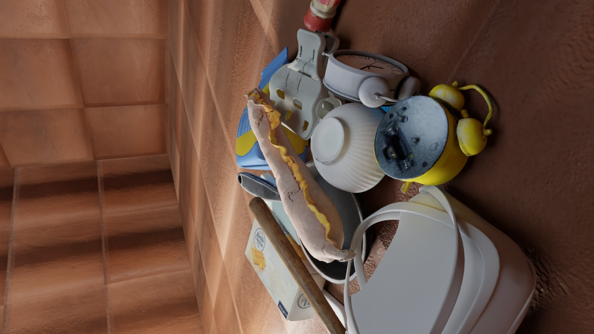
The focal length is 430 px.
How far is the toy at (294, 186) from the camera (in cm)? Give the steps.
Opposite edges: (250, 90), (340, 261)
Physical size ≈ 25.9 cm
Size in pixels = √((340 − 250)² + (261 − 90)²) = 193 px
Distance = focal length × physical size / size in pixels = 430 × 25.9 / 193 = 57.7 cm
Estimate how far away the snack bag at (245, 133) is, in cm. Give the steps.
Opposite edges: (281, 51), (304, 161)
Physical size ≈ 21.1 cm
Size in pixels = √((304 − 281)² + (161 − 51)²) = 112 px
Distance = focal length × physical size / size in pixels = 430 × 21.1 / 112 = 81.0 cm
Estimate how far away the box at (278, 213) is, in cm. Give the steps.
Opposite edges: (268, 172), (299, 245)
Physical size ≈ 15.7 cm
Size in pixels = √((299 − 268)² + (245 − 172)²) = 79 px
Distance = focal length × physical size / size in pixels = 430 × 15.7 / 79 = 85.5 cm
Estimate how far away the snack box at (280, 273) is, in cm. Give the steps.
Opposite edges: (251, 228), (308, 319)
Physical size ≈ 20.7 cm
Size in pixels = √((308 − 251)² + (319 − 228)²) = 107 px
Distance = focal length × physical size / size in pixels = 430 × 20.7 / 107 = 83.2 cm
